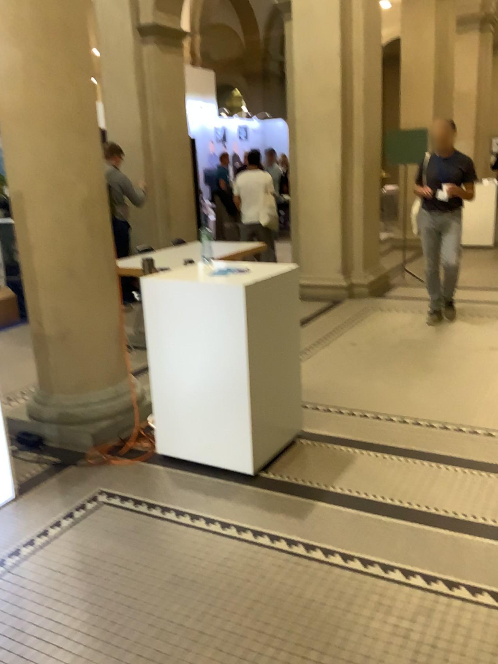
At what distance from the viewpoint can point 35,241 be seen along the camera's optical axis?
11.4 ft

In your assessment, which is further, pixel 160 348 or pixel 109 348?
pixel 109 348

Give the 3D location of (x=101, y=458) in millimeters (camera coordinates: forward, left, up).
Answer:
(3471, 816, -697)

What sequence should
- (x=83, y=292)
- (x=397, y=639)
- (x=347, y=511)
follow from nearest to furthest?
(x=397, y=639) < (x=347, y=511) < (x=83, y=292)

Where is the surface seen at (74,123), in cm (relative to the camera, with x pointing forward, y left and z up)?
(339, 93, 111)

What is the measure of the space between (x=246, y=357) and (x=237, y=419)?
0.33 meters

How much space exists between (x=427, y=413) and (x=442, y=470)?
709 mm

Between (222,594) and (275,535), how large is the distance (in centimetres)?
43

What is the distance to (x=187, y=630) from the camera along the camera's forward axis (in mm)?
2130

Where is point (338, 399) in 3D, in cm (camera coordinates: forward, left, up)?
(416, -59, -44)

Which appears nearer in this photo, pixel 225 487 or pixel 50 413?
pixel 225 487

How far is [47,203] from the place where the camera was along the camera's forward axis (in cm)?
342

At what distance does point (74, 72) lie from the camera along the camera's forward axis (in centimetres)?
334

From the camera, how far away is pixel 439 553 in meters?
2.48

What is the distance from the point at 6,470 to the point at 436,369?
3029 mm

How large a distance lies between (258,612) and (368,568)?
48 cm

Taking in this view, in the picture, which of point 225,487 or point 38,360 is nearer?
point 225,487

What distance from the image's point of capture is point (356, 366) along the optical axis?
4.79 meters

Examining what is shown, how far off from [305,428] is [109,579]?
1.63 metres

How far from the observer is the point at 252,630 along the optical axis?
2.12 meters

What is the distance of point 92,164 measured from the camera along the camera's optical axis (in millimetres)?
3510

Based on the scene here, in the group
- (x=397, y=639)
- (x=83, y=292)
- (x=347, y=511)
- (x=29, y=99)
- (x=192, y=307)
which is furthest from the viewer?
(x=83, y=292)

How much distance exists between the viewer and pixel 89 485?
3185 millimetres
